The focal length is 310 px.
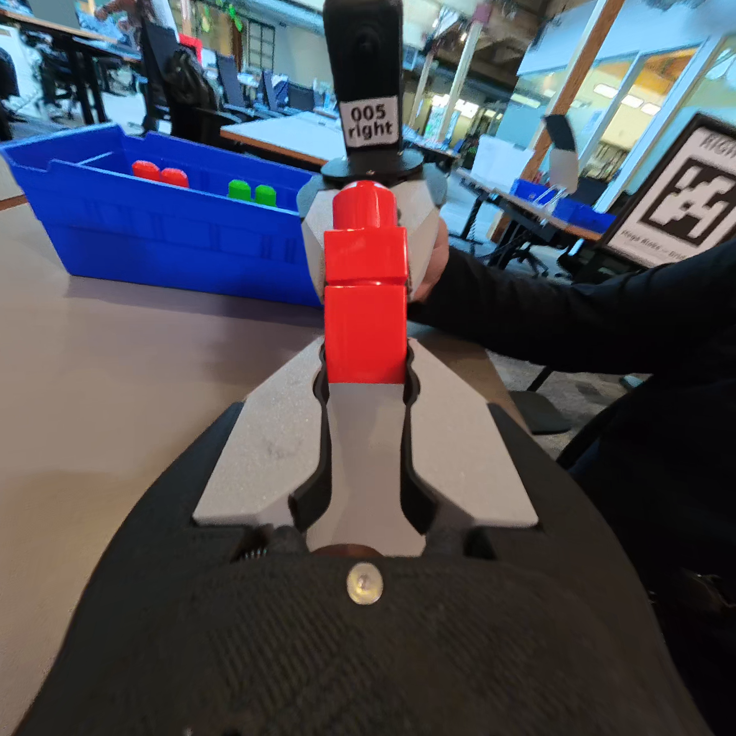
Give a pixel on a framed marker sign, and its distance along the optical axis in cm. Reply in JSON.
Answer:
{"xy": [685, 199], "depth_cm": 72.5}

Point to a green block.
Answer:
(265, 197)

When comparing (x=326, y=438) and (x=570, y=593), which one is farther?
(x=326, y=438)

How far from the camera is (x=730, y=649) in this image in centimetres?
22.2

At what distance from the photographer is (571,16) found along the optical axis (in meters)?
4.44

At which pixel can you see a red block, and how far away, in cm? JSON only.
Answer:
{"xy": [366, 338], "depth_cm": 11.7}

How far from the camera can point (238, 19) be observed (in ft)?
16.32

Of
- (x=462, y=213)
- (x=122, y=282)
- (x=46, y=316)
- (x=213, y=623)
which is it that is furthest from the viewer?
(x=462, y=213)

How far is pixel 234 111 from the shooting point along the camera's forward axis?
203.7 centimetres

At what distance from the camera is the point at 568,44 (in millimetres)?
4469

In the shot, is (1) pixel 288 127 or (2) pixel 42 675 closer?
(2) pixel 42 675

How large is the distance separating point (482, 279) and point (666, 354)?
21.9cm

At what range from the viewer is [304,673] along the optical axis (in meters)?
0.04

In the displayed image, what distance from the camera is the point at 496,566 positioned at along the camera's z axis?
2.06 inches

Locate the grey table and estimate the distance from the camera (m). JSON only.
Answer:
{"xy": [119, 398], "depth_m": 0.211}

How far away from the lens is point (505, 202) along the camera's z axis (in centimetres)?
252.3

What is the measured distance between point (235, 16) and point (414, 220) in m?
7.58

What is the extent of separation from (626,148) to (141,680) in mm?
6343

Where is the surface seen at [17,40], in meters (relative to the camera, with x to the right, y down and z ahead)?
(-3.389, -3.163, 2.985)

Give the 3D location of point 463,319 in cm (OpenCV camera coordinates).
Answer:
(10.9, -5.6, 35.2)

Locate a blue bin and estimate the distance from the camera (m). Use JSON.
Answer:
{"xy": [159, 247], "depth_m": 0.284}

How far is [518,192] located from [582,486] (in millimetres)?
2729
